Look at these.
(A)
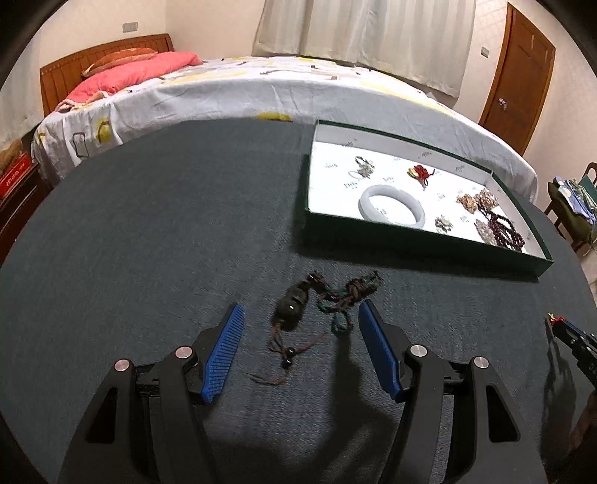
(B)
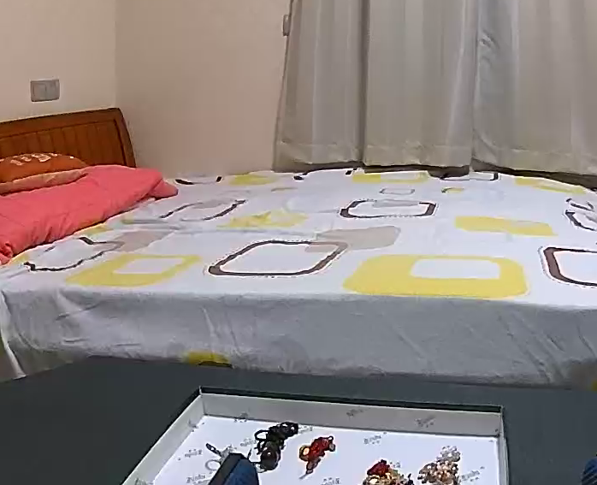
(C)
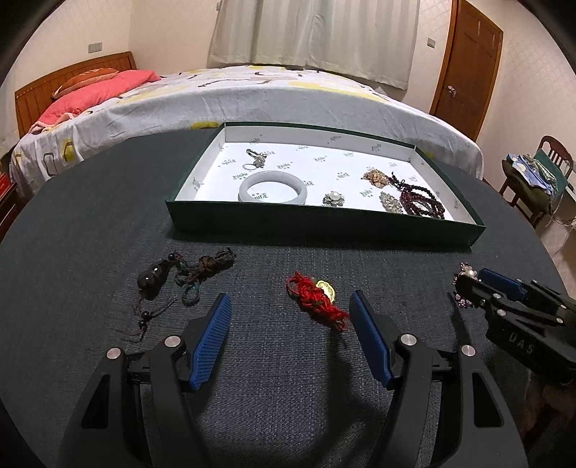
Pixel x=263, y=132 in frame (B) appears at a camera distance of 224.5 cm.
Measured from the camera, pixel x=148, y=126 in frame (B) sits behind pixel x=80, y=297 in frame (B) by 155.1 cm.
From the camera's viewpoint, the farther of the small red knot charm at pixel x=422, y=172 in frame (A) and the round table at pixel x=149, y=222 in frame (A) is the small red knot charm.
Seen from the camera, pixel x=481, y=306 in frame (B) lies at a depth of 63.0 cm.
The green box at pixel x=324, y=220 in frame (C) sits 17.0 cm from the camera.
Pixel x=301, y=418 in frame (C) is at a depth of 9.3 cm.
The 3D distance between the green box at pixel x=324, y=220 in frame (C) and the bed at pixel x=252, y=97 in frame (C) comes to 41.8 cm.
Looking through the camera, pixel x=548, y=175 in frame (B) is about 182.4 cm away.
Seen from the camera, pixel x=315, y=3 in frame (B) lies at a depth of 195.9 cm.
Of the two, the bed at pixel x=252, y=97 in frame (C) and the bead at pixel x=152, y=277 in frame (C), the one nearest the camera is the bead.
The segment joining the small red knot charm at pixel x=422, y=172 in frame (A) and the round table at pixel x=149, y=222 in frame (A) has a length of 32.6 cm.
